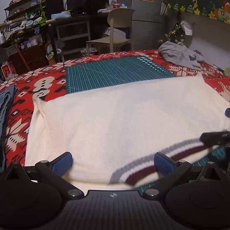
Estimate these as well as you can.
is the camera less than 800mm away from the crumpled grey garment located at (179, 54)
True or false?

true

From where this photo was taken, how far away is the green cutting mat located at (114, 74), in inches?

It's 13.8in away.

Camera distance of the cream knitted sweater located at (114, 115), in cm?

Somewhere near 20.7cm.

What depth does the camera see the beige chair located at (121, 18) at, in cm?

I'd estimate 89.3cm.

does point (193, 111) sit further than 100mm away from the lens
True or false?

true

